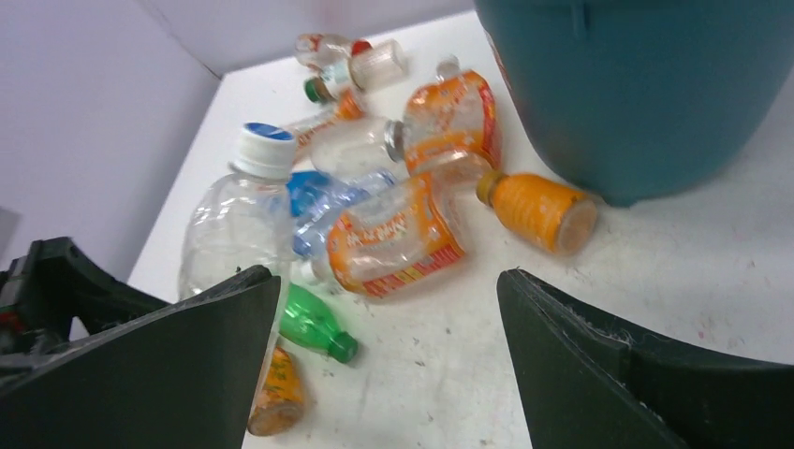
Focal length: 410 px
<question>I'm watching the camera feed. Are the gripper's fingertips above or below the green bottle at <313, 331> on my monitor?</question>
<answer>above</answer>
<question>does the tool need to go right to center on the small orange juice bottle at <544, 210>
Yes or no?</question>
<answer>yes</answer>
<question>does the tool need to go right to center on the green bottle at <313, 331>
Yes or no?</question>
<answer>no</answer>
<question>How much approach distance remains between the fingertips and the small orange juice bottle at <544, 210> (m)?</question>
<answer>0.167</answer>
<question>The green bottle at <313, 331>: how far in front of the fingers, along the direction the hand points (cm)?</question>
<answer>11.9</answer>
